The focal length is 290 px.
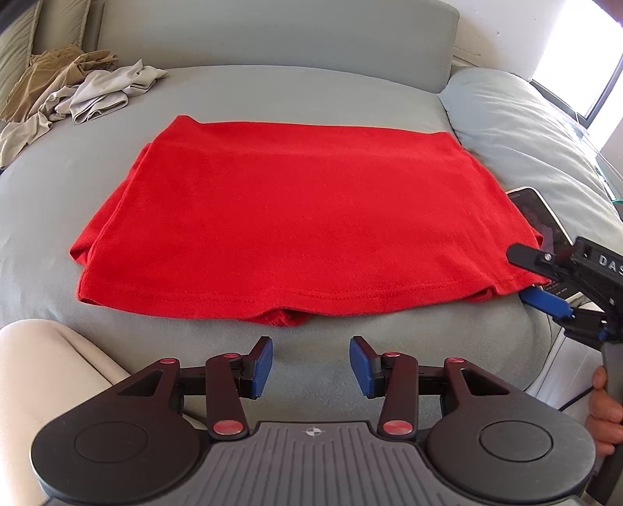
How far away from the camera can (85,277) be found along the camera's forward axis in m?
0.14

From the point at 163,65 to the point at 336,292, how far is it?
67.2 centimetres

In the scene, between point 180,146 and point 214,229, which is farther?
point 180,146

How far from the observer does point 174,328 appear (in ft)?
0.55

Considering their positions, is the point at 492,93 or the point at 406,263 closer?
the point at 406,263

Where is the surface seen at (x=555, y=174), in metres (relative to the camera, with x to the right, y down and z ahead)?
(0.355, -0.148, 0.299)

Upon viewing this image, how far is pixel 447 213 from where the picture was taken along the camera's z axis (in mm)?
250

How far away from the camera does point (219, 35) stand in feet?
1.45

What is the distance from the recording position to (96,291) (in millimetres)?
141

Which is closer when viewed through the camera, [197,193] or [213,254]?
[213,254]

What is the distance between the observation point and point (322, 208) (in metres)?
0.23

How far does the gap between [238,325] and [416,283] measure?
0.411ft

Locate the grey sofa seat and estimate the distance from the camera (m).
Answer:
(273, 90), 0.399 m

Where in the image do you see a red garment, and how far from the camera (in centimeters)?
[304,218], 21.8 centimeters

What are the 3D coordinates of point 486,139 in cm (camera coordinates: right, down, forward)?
(28.4, -22.2, 38.0)

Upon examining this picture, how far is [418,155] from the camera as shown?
31.6 centimetres

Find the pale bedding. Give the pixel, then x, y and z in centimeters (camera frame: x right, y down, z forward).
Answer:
[518,129], at (35.3, -25.2, 36.4)

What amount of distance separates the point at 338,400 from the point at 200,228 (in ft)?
0.49

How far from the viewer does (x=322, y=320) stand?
18.3 cm

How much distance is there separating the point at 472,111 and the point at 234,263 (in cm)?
52.3
